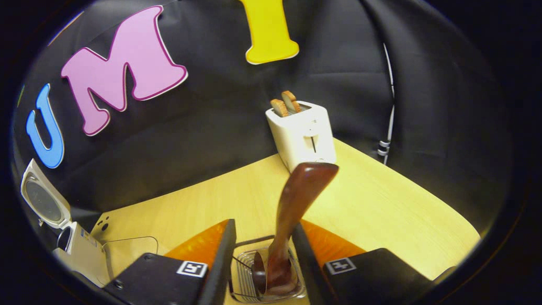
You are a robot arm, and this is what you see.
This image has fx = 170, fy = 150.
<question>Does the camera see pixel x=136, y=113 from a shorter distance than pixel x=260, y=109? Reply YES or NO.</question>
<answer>YES.</answer>
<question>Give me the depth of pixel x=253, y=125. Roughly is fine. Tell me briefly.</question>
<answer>Looks like 47 cm.</answer>
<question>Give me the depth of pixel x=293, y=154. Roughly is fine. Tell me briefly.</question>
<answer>Somewhere near 35 cm.</answer>
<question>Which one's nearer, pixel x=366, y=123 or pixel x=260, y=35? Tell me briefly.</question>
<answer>Going with pixel x=260, y=35.</answer>
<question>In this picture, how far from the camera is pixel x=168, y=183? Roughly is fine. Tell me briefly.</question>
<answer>About 47 cm from the camera.</answer>
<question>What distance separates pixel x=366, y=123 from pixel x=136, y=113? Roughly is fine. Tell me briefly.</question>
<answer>69 cm or so.</answer>
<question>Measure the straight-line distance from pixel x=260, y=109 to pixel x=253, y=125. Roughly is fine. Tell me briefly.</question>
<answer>Roughly 5 cm in a straight line.</answer>
